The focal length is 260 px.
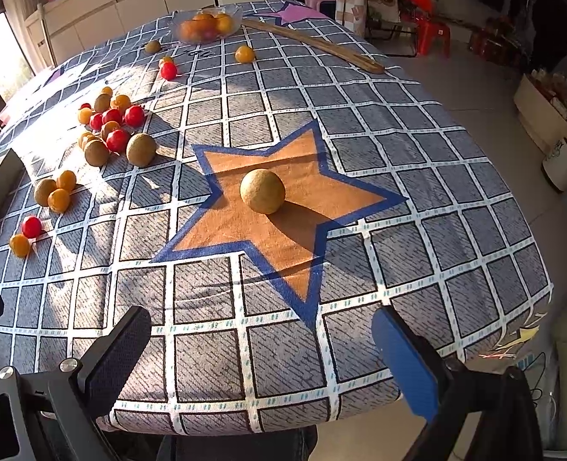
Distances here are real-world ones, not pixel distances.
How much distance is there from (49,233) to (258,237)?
184 mm

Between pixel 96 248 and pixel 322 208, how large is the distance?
0.160m

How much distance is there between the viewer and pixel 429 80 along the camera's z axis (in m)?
1.323

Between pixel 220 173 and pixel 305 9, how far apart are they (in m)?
0.519

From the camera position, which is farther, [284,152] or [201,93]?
[201,93]

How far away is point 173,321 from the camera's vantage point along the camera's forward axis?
12.7cm

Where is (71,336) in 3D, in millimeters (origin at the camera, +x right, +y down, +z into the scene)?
(-135, 69, 118)

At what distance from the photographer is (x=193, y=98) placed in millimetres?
235

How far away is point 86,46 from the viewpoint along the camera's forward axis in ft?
3.134

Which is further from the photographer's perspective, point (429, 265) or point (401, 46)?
point (401, 46)

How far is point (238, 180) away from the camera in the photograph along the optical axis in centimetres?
17.8

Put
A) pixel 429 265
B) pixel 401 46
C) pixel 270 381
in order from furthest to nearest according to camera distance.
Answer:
pixel 401 46, pixel 429 265, pixel 270 381

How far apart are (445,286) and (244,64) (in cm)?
31.1

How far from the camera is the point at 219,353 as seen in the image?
0.388 ft

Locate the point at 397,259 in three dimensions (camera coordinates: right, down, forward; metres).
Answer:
(0.067, 0.017, 0.144)

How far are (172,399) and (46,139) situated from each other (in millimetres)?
369

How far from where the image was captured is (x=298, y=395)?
0.107 m

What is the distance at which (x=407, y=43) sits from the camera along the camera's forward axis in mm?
1599

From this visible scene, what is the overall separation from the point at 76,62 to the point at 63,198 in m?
0.588

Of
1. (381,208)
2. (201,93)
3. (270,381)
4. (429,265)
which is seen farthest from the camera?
(201,93)

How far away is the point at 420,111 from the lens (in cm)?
22.0

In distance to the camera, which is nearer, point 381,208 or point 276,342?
point 276,342

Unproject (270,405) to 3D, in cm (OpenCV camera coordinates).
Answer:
(-0.5, 8.3, 10.5)
